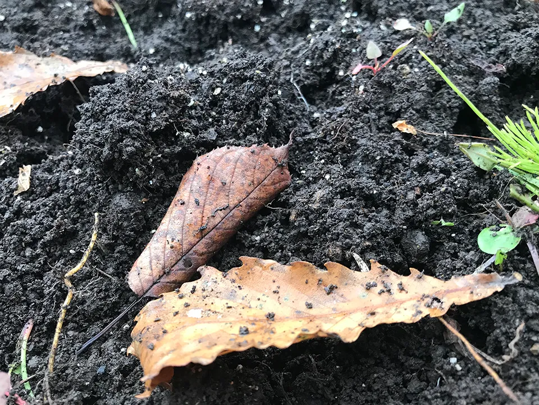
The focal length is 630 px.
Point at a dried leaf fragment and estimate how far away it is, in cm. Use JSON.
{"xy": [287, 310], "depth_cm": 16.8}
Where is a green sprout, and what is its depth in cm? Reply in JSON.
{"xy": [23, 361], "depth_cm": 18.0}
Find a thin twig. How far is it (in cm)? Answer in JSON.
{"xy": [70, 293], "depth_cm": 18.6}
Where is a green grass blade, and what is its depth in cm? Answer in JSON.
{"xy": [461, 94], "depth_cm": 19.3}
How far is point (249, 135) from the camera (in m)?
0.206
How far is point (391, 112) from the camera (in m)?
0.211
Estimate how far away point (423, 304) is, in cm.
16.6
